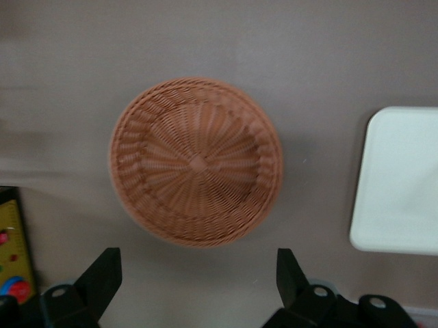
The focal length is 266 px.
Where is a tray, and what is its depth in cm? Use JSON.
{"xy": [400, 177], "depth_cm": 46.9}
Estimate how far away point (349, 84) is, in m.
0.44
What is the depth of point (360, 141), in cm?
46.1
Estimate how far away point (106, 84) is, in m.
0.48
